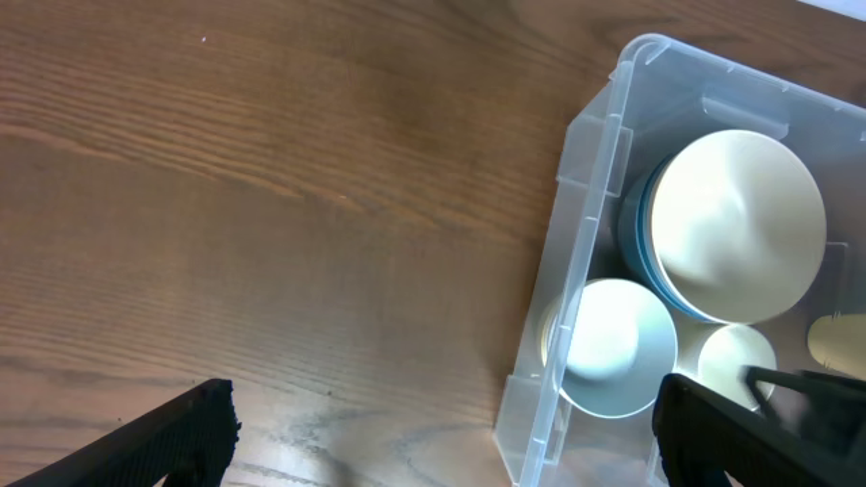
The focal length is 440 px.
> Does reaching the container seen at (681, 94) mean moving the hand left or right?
right
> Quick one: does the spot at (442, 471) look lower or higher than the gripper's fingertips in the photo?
lower
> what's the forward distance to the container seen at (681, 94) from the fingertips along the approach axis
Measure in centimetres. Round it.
34
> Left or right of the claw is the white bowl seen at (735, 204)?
right
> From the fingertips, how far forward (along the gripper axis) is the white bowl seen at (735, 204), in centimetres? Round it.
32
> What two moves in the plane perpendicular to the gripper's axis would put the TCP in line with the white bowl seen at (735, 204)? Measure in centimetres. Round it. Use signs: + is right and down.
29, 8
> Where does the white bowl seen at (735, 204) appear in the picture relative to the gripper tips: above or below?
above
